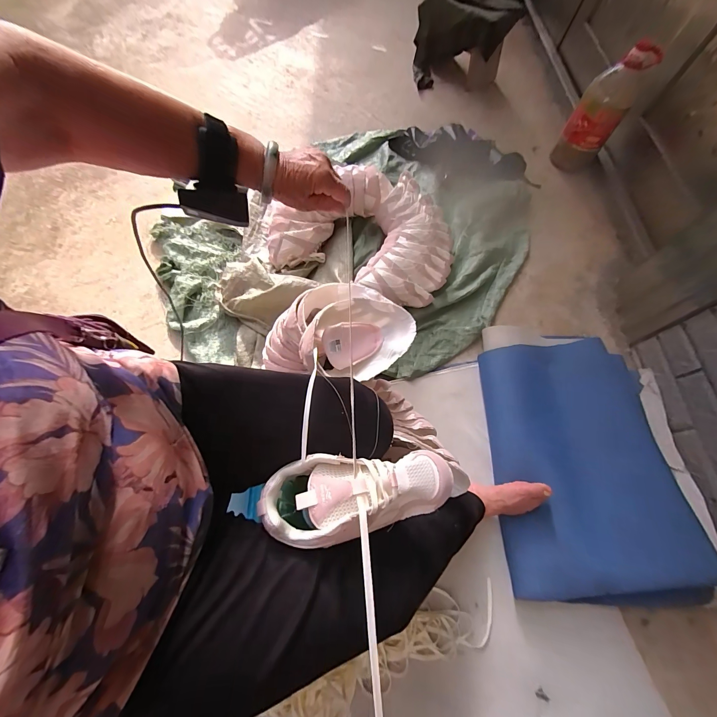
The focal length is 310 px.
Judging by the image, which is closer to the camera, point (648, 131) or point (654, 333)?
point (654, 333)

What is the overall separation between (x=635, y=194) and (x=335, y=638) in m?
1.588

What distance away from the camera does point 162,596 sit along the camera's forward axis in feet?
0.877

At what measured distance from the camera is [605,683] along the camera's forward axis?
59.6 cm

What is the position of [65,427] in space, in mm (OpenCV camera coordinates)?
(-181, 43, 195)

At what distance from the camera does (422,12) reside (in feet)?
4.344

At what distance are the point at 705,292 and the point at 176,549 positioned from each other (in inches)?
44.09

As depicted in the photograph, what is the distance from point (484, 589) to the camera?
0.650m

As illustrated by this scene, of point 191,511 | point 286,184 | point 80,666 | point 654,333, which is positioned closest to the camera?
point 80,666

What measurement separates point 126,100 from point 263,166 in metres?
0.126

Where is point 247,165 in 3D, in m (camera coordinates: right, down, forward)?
(-0.122, -0.213, 0.346)

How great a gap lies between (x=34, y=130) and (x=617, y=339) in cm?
120.1

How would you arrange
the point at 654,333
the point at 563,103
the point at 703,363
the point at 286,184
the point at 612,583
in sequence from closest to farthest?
1. the point at 286,184
2. the point at 612,583
3. the point at 703,363
4. the point at 654,333
5. the point at 563,103

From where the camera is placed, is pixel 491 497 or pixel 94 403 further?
pixel 491 497

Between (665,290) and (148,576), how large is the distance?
119.7cm

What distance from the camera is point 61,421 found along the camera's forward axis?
193 mm

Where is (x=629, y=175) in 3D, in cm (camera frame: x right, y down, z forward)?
(99.6, -67.3, 115.5)

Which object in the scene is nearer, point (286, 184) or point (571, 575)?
point (286, 184)

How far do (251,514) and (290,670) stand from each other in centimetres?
15.4

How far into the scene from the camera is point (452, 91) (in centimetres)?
139.9

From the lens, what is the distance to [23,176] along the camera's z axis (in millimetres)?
1012

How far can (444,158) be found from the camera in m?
1.174

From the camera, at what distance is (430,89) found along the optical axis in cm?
138.9
